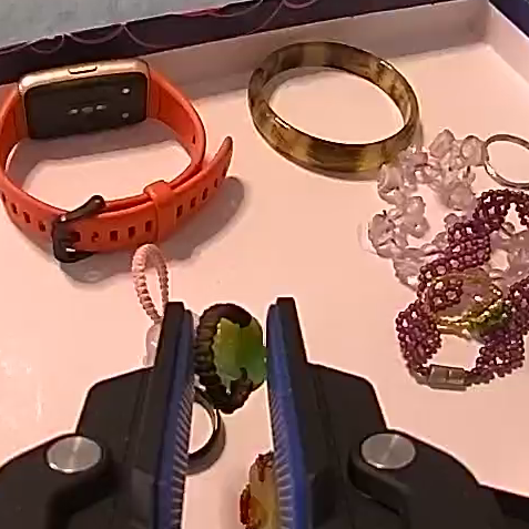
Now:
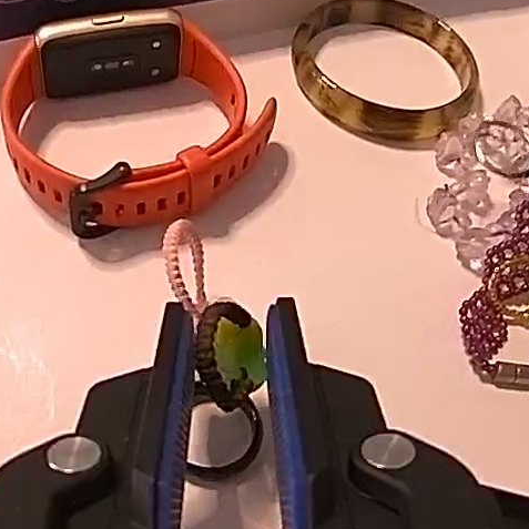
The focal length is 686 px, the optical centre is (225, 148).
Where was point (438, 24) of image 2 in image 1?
[383, 65]
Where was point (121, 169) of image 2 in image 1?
[96, 201]
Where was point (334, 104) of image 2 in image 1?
[285, 141]
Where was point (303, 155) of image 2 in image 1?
[257, 187]
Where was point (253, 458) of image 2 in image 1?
[213, 448]
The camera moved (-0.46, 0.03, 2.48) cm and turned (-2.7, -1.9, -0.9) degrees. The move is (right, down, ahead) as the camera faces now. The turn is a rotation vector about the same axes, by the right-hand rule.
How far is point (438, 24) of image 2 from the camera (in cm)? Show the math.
Same point in image 1: (383, 65)
Lens distortion: too large to triangulate
Estimated depth ≈ 22.8 cm
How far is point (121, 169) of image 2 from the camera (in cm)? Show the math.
Same point in image 1: (96, 201)
Lens distortion: small
With the camera's turn undone = (96, 201) rotated by (2.7, 1.9, 0.9) degrees = (119, 167)
Disparity in x = 119 − 121 = -2 px, too small to triangulate
Estimated depth ≈ 15.8 cm
